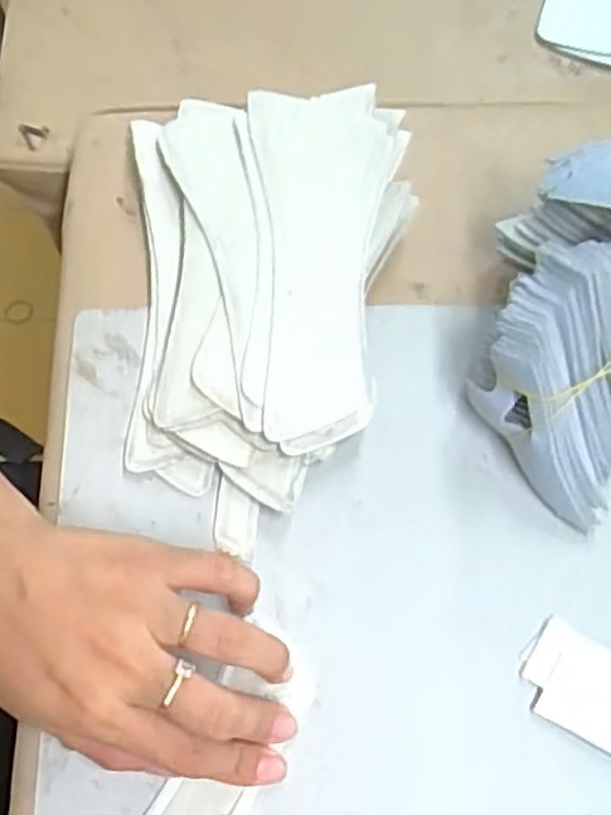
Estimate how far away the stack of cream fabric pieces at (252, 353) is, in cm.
34.5
